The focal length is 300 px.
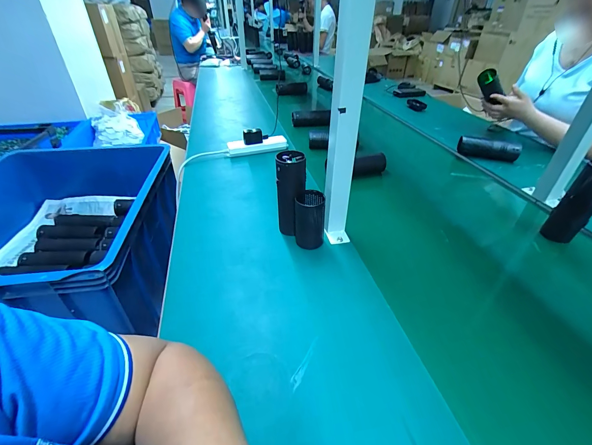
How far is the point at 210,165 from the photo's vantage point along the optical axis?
853mm

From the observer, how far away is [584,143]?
2.037ft

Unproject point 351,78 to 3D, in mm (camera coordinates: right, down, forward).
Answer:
(79, -206, 423)

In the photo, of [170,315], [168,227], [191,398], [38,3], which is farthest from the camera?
[38,3]

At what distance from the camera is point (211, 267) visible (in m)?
0.548

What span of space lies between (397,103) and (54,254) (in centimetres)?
144.9

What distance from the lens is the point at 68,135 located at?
5.277 feet

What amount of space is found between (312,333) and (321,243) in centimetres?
19.9

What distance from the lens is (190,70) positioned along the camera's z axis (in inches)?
95.44

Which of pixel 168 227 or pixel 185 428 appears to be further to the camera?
pixel 168 227

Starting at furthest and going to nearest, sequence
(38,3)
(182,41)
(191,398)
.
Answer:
(182,41) → (38,3) → (191,398)

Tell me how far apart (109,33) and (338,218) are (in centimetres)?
241.5

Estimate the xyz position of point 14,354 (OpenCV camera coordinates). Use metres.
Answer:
(-0.173, 0.081, 0.182)

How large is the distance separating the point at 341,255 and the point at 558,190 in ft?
1.829

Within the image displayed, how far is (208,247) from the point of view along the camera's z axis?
1.945ft

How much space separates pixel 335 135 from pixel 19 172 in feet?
3.308

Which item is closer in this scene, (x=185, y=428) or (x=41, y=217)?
(x=185, y=428)

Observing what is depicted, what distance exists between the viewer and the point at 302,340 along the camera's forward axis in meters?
0.417

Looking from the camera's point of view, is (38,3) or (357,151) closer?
(357,151)

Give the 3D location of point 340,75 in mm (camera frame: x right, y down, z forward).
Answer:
(66, -217, 437)

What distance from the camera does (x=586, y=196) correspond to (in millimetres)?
544

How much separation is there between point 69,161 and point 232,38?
1.924 m

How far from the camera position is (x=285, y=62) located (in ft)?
7.444
